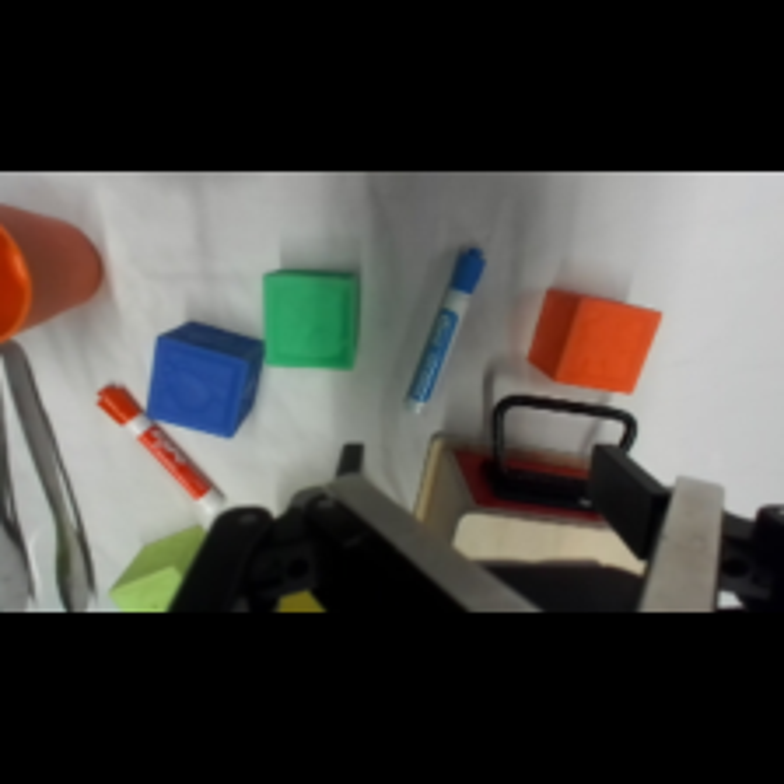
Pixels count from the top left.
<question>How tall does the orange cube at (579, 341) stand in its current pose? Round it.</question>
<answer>about 5 centimeters</answer>
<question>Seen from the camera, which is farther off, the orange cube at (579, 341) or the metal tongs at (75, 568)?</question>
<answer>the metal tongs</answer>
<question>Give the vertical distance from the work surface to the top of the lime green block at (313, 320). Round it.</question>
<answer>about 5 centimeters</answer>
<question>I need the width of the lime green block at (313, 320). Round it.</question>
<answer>about 5 centimeters</answer>
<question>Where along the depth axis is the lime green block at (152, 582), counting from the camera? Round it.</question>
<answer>about 31 centimeters</answer>
